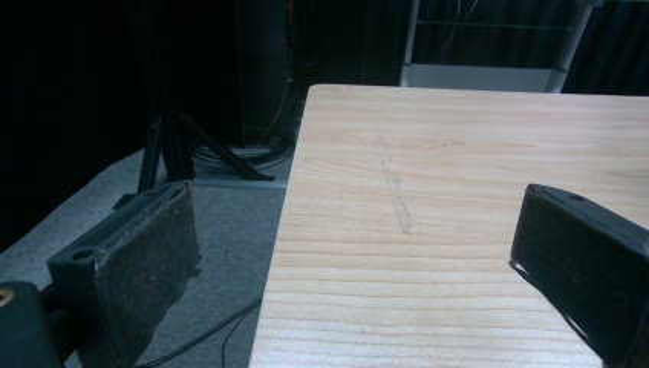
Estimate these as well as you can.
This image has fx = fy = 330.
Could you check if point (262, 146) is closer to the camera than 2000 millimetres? yes
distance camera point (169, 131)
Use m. 0.965
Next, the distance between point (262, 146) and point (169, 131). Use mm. 466
